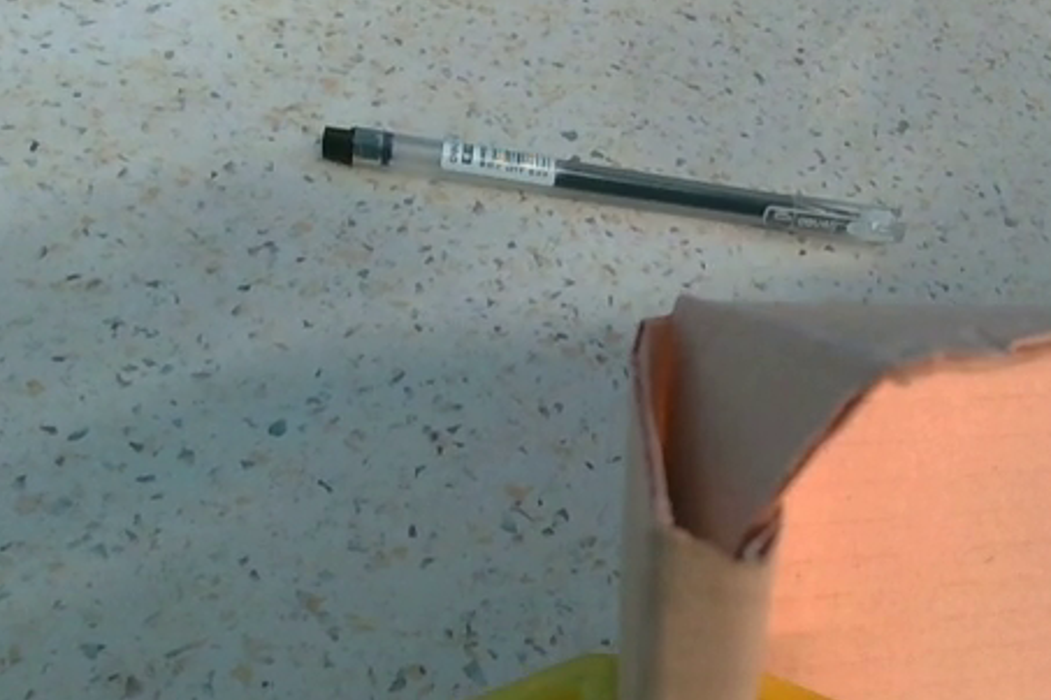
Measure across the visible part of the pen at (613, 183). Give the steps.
Real size ≈ 14.2 cm
Edges: (324, 139), (900, 227)
Apparent size = √((900 - 324)² + (227 - 139)²) = 583 px
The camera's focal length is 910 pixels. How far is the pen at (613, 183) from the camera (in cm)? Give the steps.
Depth = focal length × real size / apparent size = 910 × 14.2 / 583 = 22.2 cm
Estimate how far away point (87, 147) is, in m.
0.189
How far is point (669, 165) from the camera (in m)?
0.236
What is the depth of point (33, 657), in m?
0.131
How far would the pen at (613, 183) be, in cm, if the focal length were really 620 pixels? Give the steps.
Depth = focal length × real size / apparent size = 620 × 14.2 / 583 = 15.1 cm
